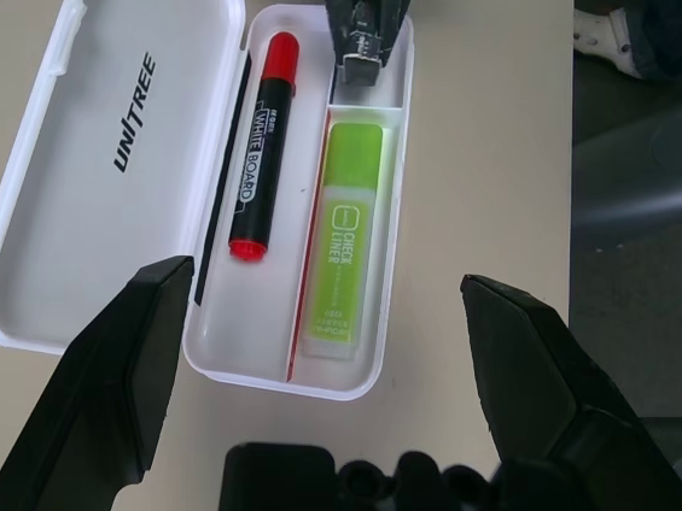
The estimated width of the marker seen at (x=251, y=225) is 1.6 cm.
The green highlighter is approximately 2.5 cm in width.
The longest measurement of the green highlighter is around 11.3 cm.
